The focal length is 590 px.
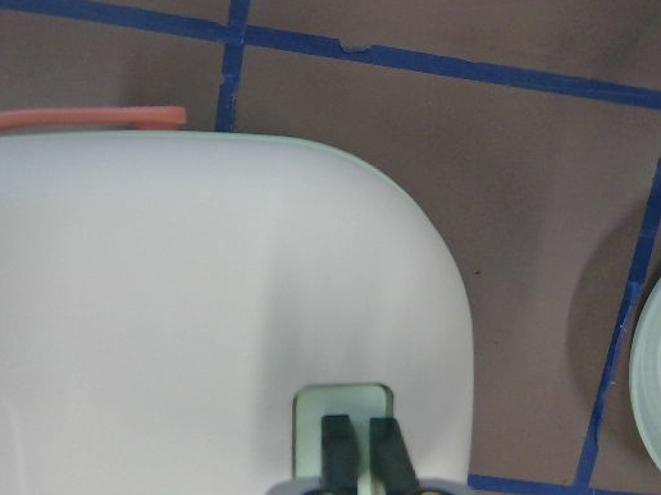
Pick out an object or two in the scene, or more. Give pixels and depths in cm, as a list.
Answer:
- button [313, 409]: 15.9 cm

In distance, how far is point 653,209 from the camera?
13.21 inches

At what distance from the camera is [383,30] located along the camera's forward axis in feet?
1.008

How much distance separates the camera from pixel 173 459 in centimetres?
15.9

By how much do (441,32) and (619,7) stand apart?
0.095 m

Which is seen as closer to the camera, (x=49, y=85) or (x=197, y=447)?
(x=197, y=447)

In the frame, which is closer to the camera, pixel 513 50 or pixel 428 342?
pixel 428 342

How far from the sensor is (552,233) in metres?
0.335

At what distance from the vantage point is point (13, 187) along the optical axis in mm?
151

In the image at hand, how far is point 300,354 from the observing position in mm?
158

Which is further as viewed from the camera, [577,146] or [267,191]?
[577,146]

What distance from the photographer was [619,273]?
1.123ft

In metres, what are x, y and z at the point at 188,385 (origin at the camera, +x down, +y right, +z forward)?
(0.036, -0.037, 0.156)

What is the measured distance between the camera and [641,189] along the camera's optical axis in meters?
0.333

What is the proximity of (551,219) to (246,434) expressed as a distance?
237 millimetres

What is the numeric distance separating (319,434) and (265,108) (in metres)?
0.199

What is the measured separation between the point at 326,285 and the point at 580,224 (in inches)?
8.99

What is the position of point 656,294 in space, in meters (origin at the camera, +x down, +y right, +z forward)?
(0.026, 0.177, 0.326)
